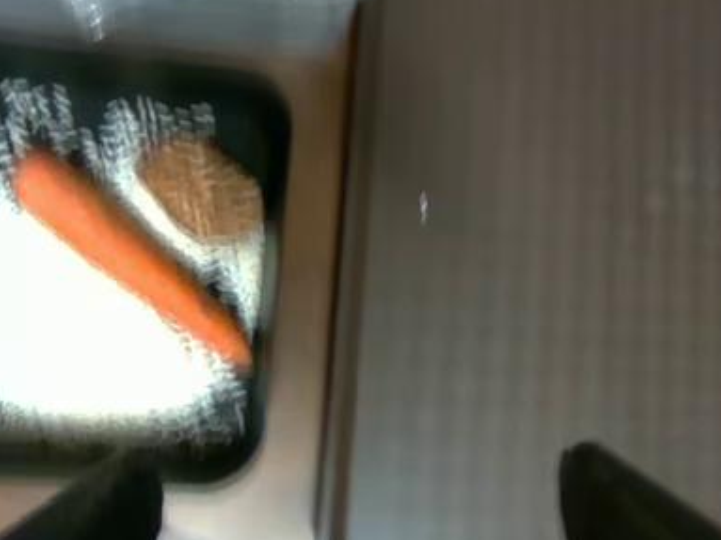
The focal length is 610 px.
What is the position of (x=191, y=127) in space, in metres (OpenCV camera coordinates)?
(-0.086, -0.072, 0.308)

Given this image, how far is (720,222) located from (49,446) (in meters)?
0.373

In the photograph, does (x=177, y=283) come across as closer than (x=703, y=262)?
Yes

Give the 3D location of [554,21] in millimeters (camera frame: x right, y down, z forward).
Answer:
(110, -142, 344)

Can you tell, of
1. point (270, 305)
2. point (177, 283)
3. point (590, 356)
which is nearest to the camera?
point (177, 283)

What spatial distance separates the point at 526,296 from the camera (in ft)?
1.072

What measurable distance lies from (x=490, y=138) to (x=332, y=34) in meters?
0.101

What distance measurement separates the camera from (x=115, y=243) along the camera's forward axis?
0.898ft

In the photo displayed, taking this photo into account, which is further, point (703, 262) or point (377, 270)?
point (703, 262)

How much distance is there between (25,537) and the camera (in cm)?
6.5

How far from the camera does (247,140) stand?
31.1 cm

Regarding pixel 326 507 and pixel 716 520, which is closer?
pixel 326 507

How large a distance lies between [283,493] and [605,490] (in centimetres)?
24.4

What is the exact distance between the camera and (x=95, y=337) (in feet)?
0.952

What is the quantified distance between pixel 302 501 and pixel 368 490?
3.3 cm

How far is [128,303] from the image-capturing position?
293mm

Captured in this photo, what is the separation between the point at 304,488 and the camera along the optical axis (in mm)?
301

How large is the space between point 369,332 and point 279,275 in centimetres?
5.4

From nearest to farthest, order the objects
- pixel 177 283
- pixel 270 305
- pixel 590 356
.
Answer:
pixel 177 283, pixel 270 305, pixel 590 356

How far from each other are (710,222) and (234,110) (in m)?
0.273

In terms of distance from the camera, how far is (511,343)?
32.3 centimetres

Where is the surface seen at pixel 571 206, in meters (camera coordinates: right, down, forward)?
(0.116, -0.035, 0.335)

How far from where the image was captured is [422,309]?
317 mm
